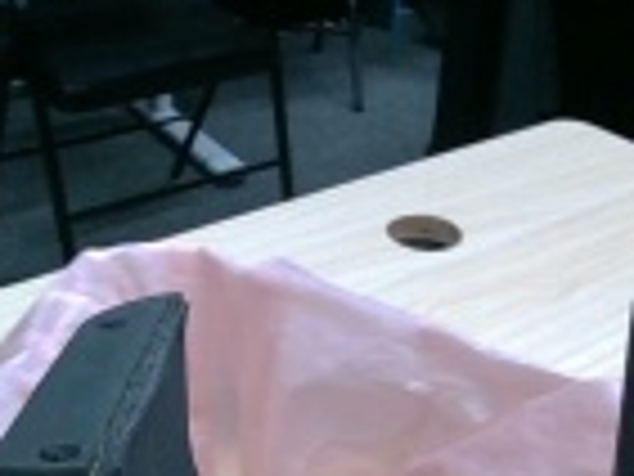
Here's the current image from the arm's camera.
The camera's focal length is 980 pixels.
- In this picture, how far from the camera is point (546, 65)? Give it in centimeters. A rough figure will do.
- Approximately 183 centimeters
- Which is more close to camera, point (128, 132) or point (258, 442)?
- Point (258, 442)
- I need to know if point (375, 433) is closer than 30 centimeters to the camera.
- Yes
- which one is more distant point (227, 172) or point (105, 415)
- Point (227, 172)
